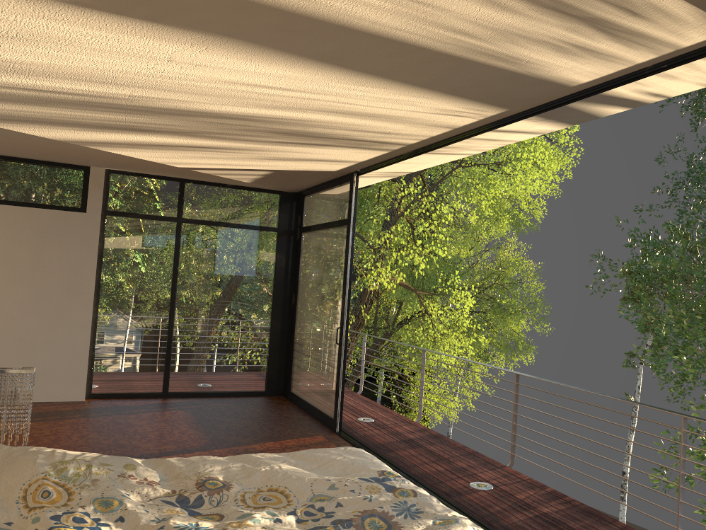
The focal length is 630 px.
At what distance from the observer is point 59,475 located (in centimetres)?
231

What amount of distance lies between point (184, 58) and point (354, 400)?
592cm

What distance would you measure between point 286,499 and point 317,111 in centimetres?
188

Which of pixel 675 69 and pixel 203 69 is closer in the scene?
pixel 203 69

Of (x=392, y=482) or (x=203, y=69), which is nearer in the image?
(x=203, y=69)

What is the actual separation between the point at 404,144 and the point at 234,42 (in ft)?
8.34

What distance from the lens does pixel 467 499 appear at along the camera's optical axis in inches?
167

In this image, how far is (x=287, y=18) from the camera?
1.91 meters

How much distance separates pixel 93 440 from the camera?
17.4 ft

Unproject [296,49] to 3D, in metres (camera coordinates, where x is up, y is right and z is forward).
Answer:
(0.76, -0.20, 2.22)

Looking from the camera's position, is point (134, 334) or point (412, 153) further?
point (134, 334)

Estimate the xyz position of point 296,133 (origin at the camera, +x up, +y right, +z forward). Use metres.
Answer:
(0.80, -0.34, 3.82)

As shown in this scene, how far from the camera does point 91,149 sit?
4066 millimetres

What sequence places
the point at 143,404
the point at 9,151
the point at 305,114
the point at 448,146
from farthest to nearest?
the point at 143,404, the point at 9,151, the point at 448,146, the point at 305,114

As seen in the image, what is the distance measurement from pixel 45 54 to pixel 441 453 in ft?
14.3

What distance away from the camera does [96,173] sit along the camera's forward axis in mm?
6869

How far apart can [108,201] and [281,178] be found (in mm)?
2112

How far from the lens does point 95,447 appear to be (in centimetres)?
511

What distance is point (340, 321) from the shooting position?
6.06 meters

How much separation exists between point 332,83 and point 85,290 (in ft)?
16.6

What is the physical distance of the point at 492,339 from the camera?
745 inches

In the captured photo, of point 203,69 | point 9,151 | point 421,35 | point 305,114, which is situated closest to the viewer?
point 421,35

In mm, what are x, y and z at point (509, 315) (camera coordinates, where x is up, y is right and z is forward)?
(-1370, 4206, 16560)
